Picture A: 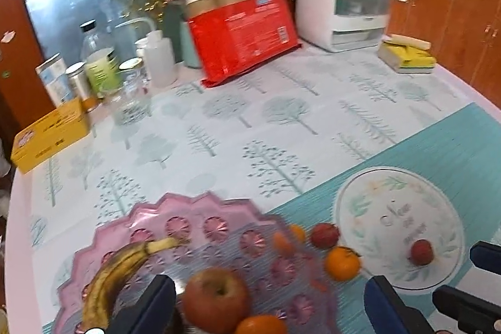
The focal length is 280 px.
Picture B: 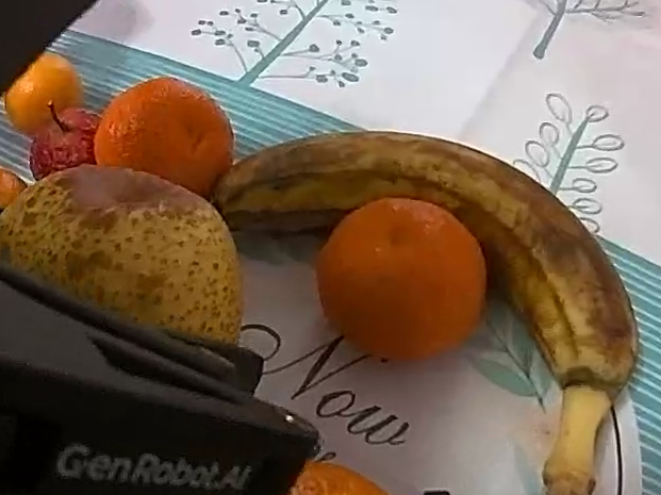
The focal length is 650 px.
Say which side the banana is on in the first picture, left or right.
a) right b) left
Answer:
b)
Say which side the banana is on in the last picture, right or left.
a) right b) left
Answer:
a)
